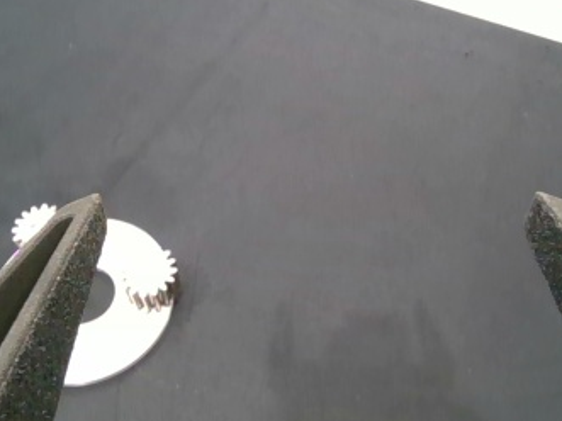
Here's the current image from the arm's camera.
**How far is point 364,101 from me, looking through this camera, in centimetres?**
56.8

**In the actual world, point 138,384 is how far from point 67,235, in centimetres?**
31.0

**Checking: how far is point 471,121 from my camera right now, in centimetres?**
55.8

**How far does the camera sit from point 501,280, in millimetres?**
452

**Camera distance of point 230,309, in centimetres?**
42.5

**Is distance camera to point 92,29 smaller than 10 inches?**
no

